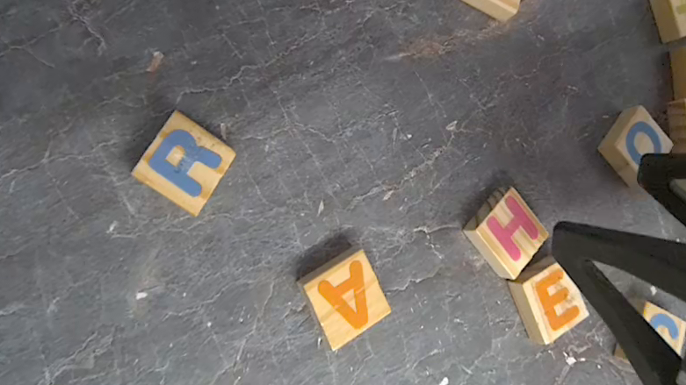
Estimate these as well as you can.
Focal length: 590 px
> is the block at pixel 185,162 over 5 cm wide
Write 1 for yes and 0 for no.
0
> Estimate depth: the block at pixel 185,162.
23.4 cm.
